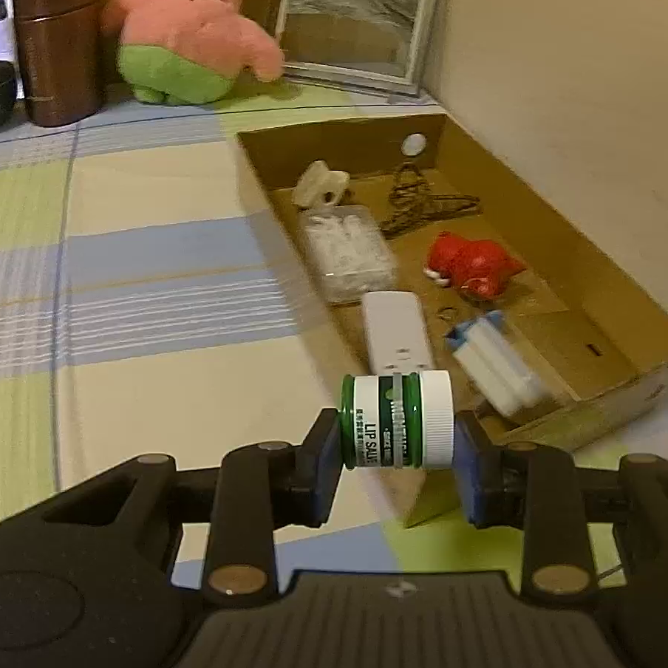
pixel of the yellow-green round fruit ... Not in frame
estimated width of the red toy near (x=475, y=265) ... 4 cm
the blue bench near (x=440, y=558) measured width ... Not visible
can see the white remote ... True
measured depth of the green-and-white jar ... 14 cm
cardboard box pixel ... (x=608, y=276)
